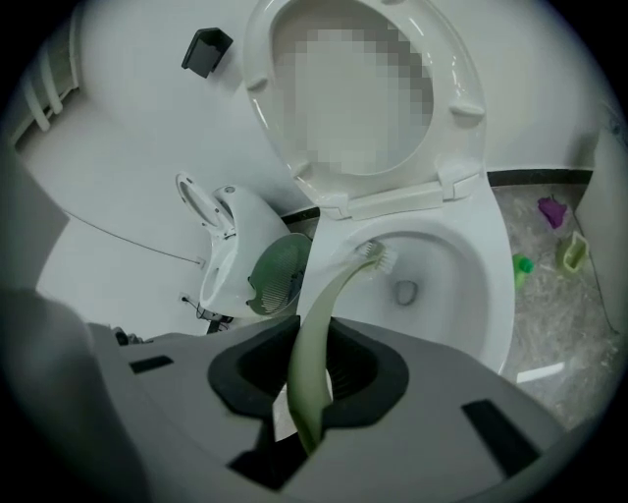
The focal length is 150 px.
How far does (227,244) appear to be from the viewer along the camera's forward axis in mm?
839

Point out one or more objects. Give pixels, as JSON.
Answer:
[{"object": "toilet brush", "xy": [317, 334]}]

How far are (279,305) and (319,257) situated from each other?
47.3cm

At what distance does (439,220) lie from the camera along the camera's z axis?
206 millimetres

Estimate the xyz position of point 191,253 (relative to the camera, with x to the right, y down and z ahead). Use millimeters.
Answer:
(-1070, 58, 1095)

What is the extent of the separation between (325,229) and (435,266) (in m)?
0.283

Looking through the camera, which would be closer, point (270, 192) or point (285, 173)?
point (285, 173)

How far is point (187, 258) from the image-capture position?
1.067m

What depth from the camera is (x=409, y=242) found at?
324 millimetres

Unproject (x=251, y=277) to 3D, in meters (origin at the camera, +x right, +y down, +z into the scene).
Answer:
(-0.279, 0.137, 0.638)

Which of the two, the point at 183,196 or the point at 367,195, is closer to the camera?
the point at 367,195

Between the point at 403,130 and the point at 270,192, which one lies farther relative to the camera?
the point at 270,192

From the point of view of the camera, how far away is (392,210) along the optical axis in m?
0.257

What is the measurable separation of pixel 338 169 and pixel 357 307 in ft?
1.082

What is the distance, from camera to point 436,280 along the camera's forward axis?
0.961ft

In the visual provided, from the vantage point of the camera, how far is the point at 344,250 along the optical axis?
0.318m

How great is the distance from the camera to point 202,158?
780 millimetres

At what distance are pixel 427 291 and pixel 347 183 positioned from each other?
0.334m
